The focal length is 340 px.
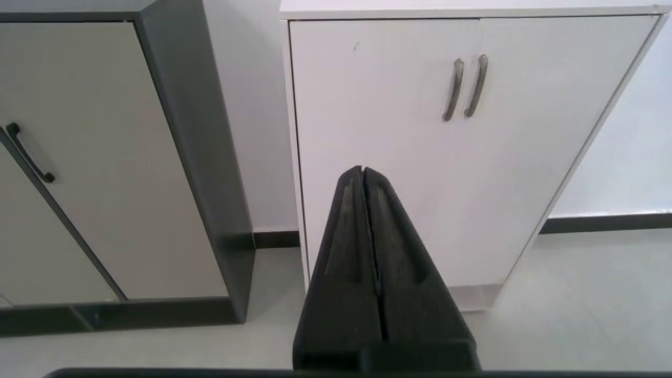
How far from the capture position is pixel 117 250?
2.131 feet

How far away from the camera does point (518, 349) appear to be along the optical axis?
835mm

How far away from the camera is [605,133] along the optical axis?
867mm

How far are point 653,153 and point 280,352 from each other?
1.12 metres

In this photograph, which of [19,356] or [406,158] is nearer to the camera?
[406,158]

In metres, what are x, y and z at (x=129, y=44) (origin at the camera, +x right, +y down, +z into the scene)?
(-0.254, -0.183, 0.417)

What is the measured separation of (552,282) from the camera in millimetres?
963

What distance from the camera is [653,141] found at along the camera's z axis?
0.89 meters

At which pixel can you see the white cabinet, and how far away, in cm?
(420,156), 54.5 cm

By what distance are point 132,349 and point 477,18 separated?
0.97m

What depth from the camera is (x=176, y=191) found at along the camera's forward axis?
0.57m

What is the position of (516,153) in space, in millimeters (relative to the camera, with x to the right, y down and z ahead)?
(295, -64, 556)

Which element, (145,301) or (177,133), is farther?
(145,301)

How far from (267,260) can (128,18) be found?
726mm

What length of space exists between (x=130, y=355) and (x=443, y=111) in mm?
872

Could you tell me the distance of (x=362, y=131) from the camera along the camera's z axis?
0.51 meters

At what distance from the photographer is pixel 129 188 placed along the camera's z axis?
1.830 feet

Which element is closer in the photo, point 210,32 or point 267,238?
point 210,32
